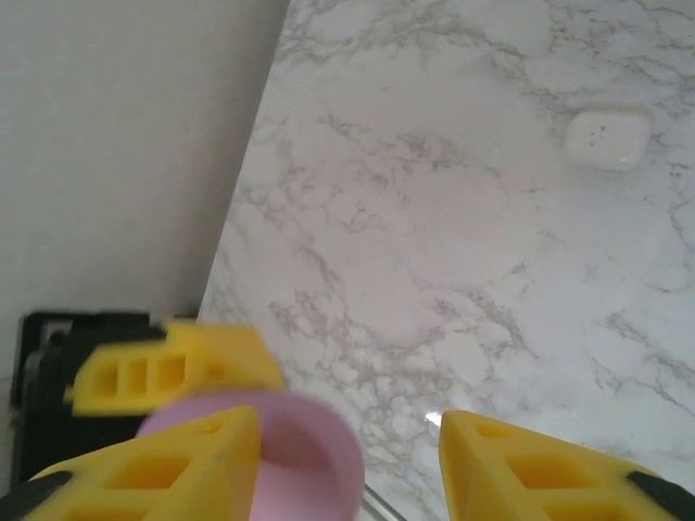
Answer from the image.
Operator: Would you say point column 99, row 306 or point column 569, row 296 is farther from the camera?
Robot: Point column 99, row 306.
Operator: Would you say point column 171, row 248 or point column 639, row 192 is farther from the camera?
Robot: Point column 171, row 248.
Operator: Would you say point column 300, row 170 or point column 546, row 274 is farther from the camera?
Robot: Point column 300, row 170.
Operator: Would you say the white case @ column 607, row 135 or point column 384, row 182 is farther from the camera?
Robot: Point column 384, row 182.
